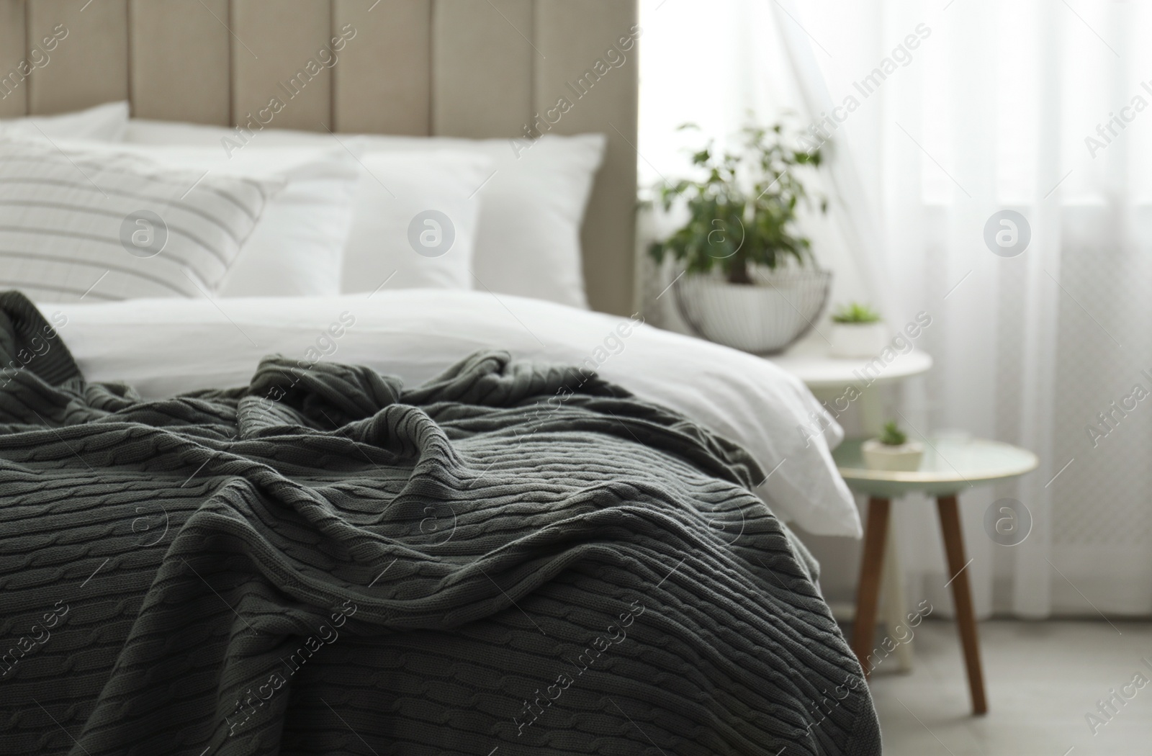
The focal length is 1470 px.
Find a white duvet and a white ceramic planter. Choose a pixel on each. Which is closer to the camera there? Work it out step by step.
White duvet: pixel (461, 330), depth ~ 193.9 cm
White ceramic planter: pixel (754, 308), depth ~ 266.6 cm
Compare the depths: 193.9 < 266.6
Answer: white duvet
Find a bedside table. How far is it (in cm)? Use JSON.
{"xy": [871, 421], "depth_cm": 262.1}
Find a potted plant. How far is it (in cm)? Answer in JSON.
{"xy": [746, 243], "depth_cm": 267.3}
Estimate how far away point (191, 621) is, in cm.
153.9
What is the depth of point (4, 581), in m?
1.551
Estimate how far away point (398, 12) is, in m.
2.744
